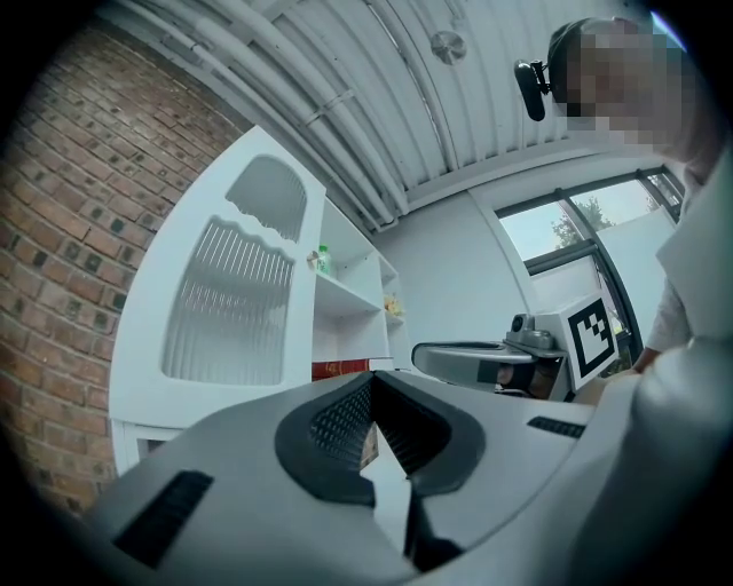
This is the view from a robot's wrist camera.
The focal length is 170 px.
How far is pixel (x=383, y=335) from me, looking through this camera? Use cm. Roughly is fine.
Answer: 66 cm
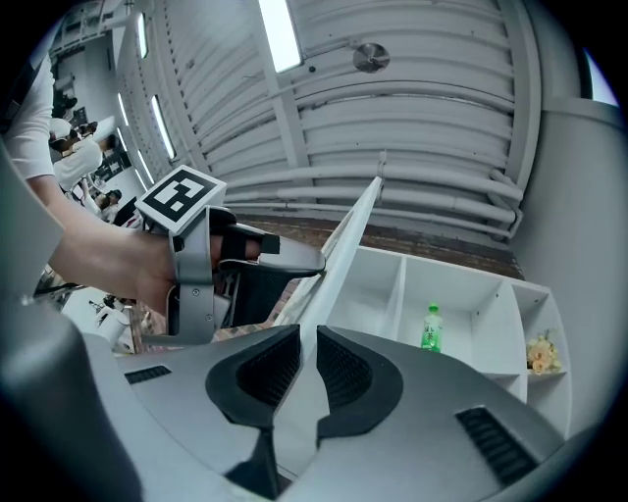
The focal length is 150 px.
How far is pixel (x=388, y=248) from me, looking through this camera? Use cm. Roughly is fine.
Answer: 90 cm
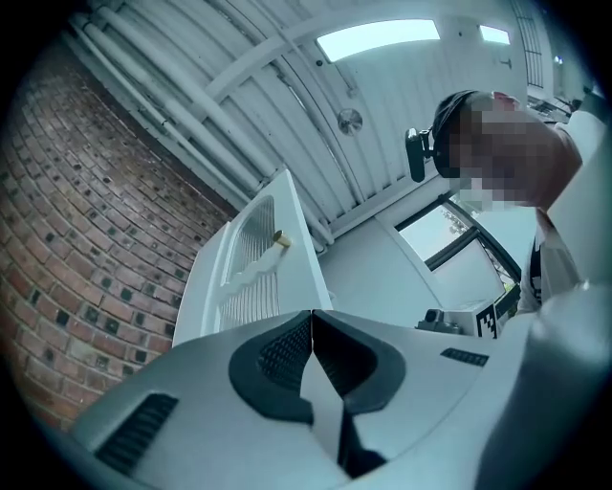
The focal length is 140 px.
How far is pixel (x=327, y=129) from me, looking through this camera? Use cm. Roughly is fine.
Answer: 113 cm
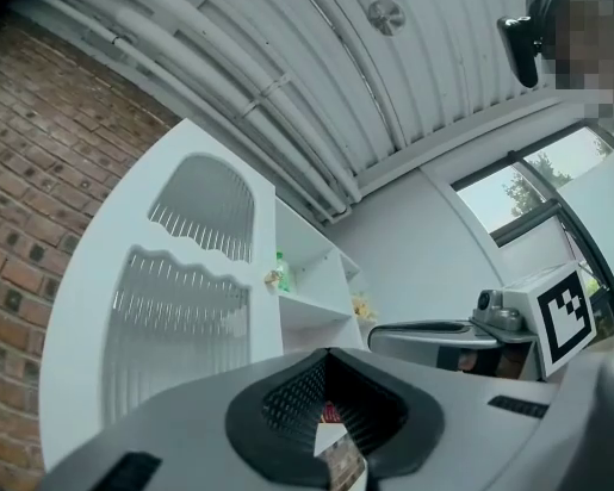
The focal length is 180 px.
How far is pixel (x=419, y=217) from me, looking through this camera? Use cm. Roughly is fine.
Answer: 118 cm
